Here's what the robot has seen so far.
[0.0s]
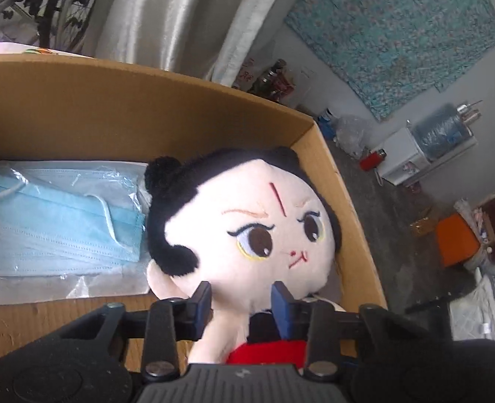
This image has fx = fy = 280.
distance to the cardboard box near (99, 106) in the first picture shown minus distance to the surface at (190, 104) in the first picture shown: -2.9 cm
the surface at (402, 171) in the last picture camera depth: 159.2 cm
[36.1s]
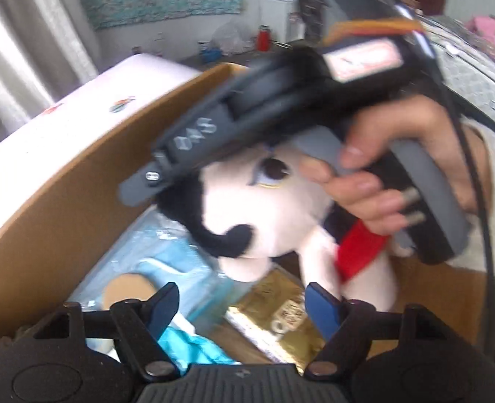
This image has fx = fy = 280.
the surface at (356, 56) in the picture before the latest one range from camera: 120.4 cm
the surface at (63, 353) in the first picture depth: 5.1 cm
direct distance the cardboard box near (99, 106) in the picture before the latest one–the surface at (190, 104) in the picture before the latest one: 7.1 cm
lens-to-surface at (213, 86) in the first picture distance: 19.7 cm
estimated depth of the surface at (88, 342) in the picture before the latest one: 5.8 cm
